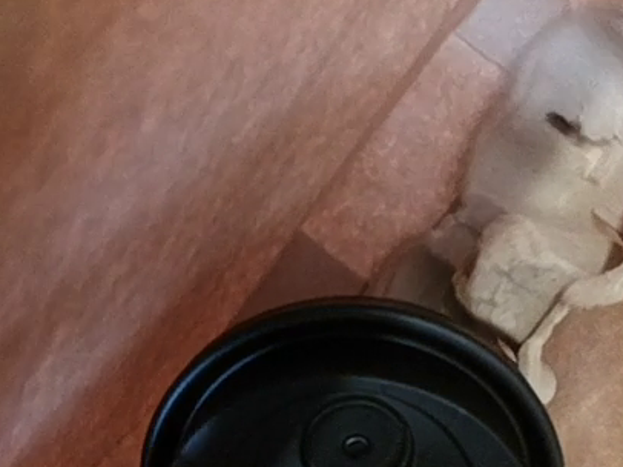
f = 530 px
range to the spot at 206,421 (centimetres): 8.5
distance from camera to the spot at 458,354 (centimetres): 8.8
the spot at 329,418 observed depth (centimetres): 8.3
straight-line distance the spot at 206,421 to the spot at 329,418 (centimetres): 2.1
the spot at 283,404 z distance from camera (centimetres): 8.3
